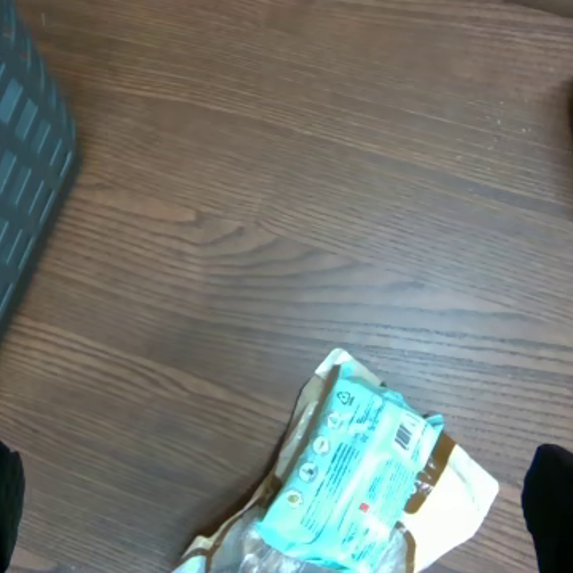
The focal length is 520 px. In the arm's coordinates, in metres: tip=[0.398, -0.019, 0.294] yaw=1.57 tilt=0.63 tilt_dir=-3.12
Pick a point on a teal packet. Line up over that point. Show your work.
Teal packet: at (333, 514)
Going straight down, the gripper lands at: (267, 402)
Gap right in the picture ≈ 0.043 m
Gap up in the picture ≈ -0.068 m
Picture right, in the arm's axes = (cos(yaw), sin(yaw)) = (cos(1.57), sin(1.57)) = (0.001, 1.000)
Picture up, in the arm's axes = (-sin(yaw), cos(yaw)) = (-1.000, 0.001)
Move = gap right * picture right + gap up * picture up = 0.043 * (0.001, 1.000) + (-0.068) * (-1.000, 0.001) = (0.068, 0.043) m
Goal = tip + move = (0.398, -0.019) + (0.068, 0.043) = (0.466, 0.024) m
Distance to move = sqrt(0.068^2 + 0.043^2) = 0.080 m
Lined up to begin with (within 0.02 m)? 0.080 >= 0.02, so no
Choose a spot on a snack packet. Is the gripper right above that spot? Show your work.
Snack packet: at (376, 494)
Going straight down, the gripper lands at: (267, 402)
Gap right in the picture ≈ 0.071 m
Gap up in the picture ≈ -0.055 m
Picture right, in the arm's axes = (cos(yaw), sin(yaw)) = (cos(1.57), sin(1.57)) = (0.001, 1.000)
Picture up, in the arm's axes = (-sin(yaw), cos(yaw)) = (-1.000, 0.001)
Move = gap right * picture right + gap up * picture up = 0.071 * (0.001, 1.000) + (-0.055) * (-1.000, 0.001) = (0.055, 0.071) m
Goal = tip + move = (0.398, -0.019) + (0.055, 0.071) = (0.453, 0.052) m
Distance to move = sqrt(0.055^2 + 0.071^2) = 0.090 m
Lined up (within 0.02 m)? 0.090 >= 0.02, so no
